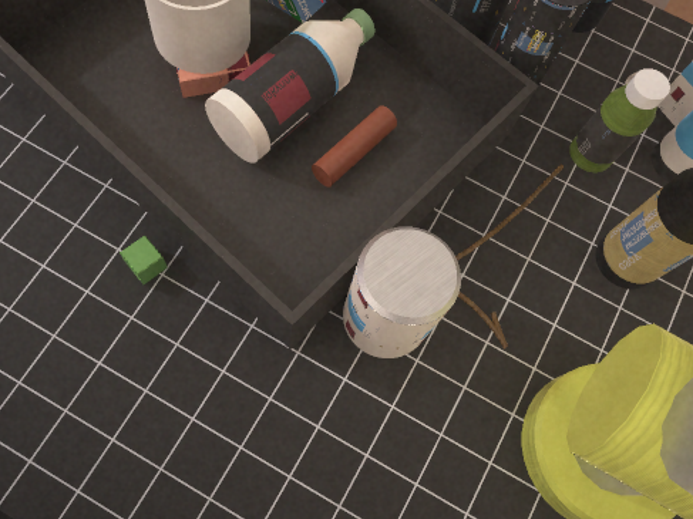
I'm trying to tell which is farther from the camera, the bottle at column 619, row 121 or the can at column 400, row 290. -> My answer is the bottle.
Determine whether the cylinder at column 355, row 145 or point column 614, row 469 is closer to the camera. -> Point column 614, row 469 is closer to the camera.
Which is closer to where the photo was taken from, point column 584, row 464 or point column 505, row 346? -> It's point column 584, row 464.
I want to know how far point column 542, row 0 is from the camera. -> Roughly 20.5 inches.
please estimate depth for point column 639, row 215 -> 20.4 inches from the camera.
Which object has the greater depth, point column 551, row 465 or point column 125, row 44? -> Point column 125, row 44 lies farther out.
